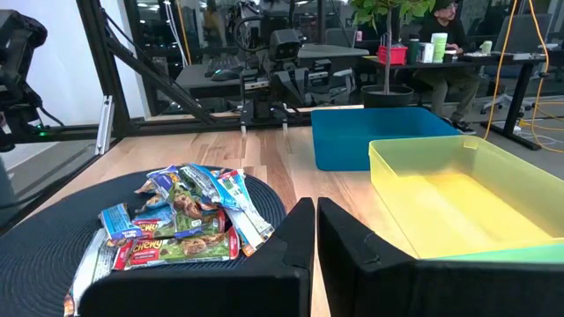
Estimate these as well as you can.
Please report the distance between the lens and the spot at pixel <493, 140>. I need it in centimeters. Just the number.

279.8

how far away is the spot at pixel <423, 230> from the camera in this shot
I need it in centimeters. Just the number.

36.0

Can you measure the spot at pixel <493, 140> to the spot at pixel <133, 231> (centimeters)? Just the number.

332.9

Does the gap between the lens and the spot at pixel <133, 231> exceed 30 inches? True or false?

false

